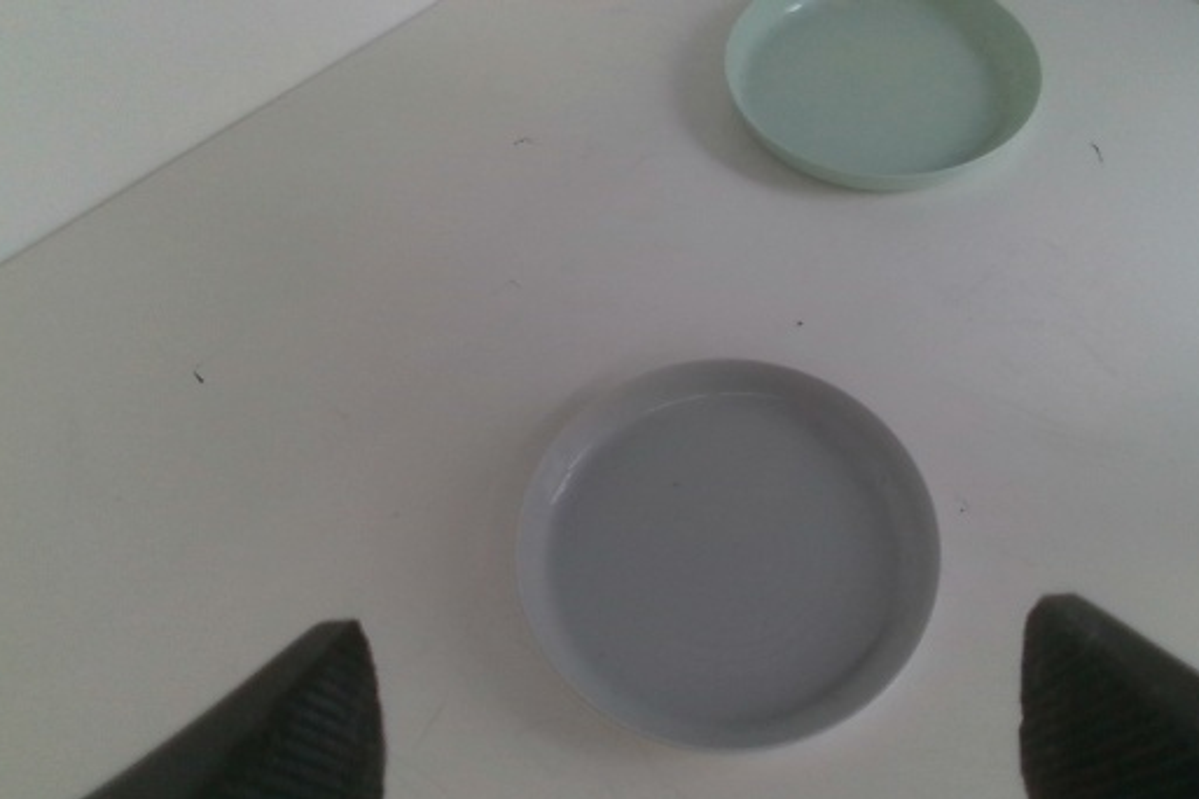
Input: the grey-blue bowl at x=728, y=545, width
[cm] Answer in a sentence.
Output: The physical width of the grey-blue bowl at x=728, y=545 comes out to 18.7 cm.
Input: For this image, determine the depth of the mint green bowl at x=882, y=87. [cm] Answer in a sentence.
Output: The photo places the mint green bowl at x=882, y=87 at a depth of 68.7 cm.
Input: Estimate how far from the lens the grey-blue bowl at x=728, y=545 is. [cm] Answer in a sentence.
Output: Relative to the camera, the grey-blue bowl at x=728, y=545 sits at a depth of 49.2 cm.
